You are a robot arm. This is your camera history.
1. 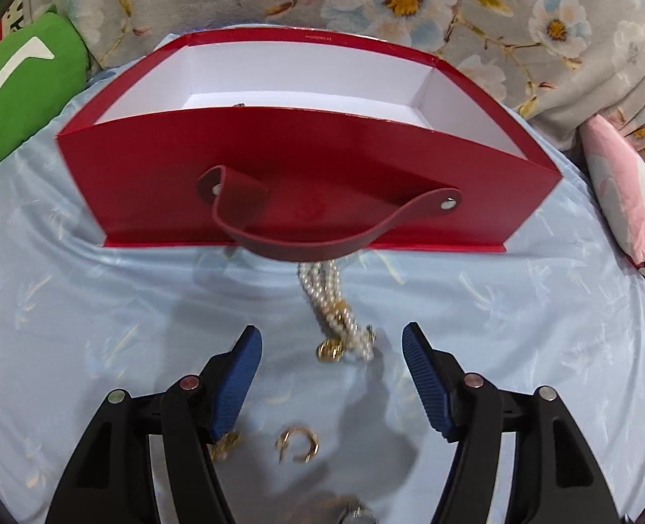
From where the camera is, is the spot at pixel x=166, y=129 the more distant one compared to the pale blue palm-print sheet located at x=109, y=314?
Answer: no
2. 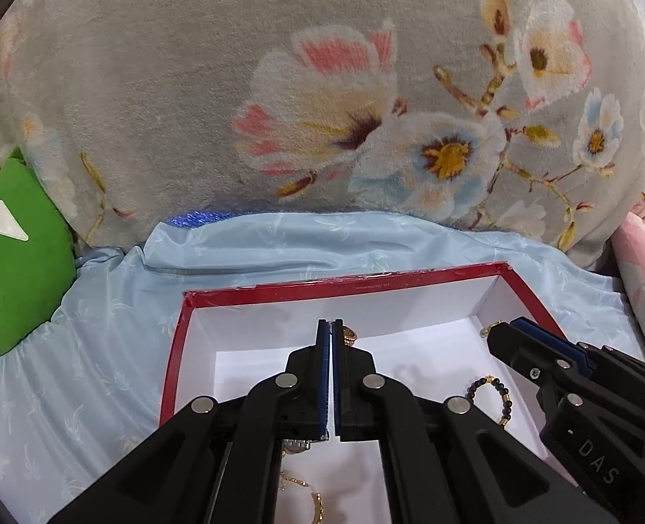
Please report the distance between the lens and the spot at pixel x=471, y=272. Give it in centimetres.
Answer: 24.6
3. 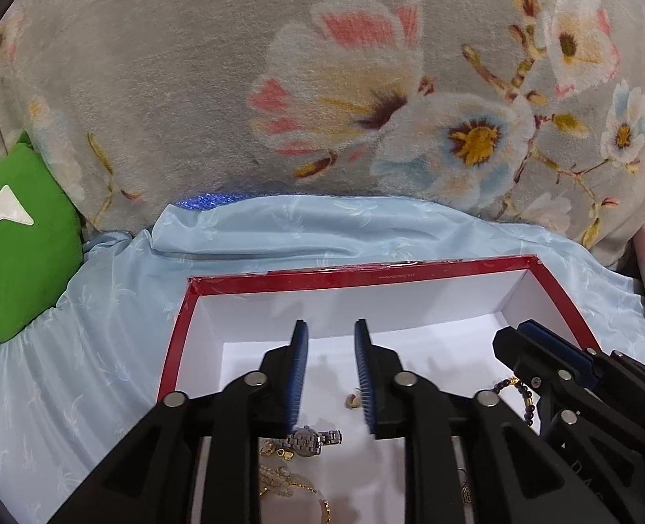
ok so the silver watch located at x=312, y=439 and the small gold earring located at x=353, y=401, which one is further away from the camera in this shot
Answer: small gold earring
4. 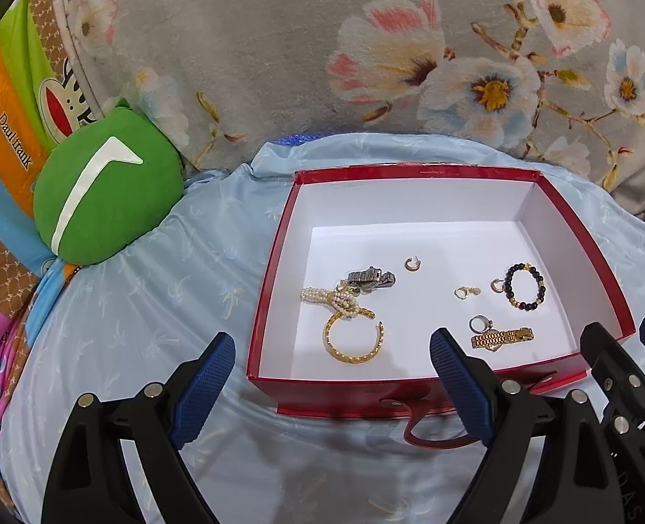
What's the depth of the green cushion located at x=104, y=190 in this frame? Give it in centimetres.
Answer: 36.8
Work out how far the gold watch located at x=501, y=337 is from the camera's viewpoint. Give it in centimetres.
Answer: 22.1
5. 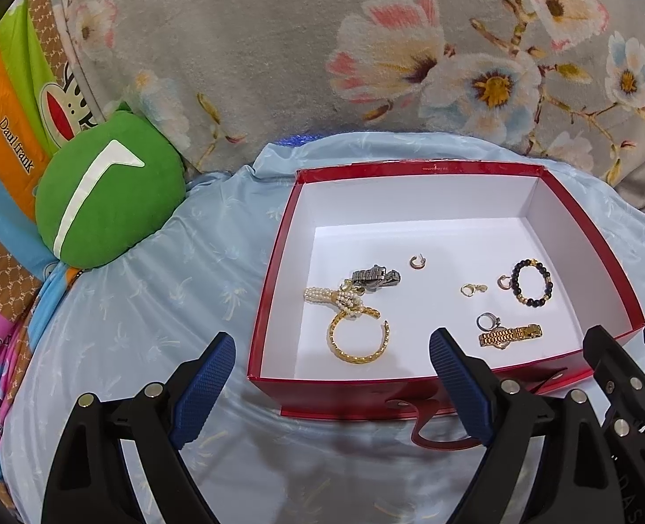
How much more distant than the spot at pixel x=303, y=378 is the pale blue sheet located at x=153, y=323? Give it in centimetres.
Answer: 6.6
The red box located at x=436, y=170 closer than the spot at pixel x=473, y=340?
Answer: no
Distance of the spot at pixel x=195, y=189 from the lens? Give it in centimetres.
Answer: 50.8
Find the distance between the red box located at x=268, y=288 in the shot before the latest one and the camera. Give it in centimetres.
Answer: 20.7
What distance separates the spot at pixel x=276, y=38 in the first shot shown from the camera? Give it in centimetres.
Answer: 23.1
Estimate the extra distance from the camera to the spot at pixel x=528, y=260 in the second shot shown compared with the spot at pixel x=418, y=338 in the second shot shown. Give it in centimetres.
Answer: 4.9
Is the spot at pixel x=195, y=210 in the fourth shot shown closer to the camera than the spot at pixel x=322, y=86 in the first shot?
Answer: no
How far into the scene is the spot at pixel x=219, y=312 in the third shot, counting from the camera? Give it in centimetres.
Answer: 21.3
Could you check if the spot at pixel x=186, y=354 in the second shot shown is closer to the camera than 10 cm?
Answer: no
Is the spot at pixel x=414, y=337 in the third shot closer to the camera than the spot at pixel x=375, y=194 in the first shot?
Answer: no
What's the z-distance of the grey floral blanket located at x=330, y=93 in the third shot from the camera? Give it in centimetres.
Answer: 23.2
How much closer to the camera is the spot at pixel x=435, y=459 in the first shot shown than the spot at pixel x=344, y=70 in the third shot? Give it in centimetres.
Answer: 10.4
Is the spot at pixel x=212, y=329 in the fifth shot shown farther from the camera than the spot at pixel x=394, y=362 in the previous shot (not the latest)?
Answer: yes
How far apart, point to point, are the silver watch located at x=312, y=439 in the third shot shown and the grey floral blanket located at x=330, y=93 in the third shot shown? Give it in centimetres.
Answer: 29.9
